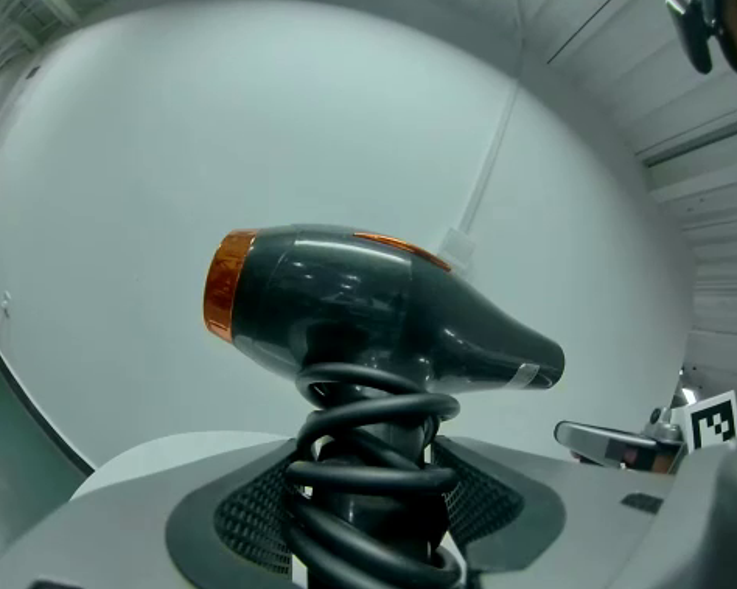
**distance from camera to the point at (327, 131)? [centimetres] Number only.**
57.7

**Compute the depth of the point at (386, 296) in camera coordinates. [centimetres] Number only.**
10.4

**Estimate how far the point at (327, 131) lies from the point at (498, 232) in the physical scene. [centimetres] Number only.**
54.4

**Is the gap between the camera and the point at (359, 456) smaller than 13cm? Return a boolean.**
true

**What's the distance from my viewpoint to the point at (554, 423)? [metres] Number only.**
0.629

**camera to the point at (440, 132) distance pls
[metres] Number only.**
0.616

